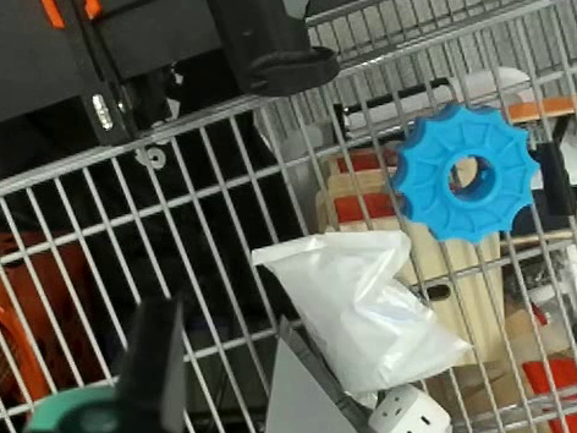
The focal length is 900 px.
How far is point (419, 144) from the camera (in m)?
0.529
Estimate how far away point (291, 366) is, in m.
0.589
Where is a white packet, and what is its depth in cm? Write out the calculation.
Location: (385, 343)
Endpoints: (321, 234), (407, 382)
Span in the image = sqrt((407 - 321)^2 + (382 - 234)^2) = 171 px
Real span: about 11.3 cm
Depth = focal length * real span / span in the image = 900 * 11.3 / 171 = 59.5 cm
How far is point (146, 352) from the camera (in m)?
0.138
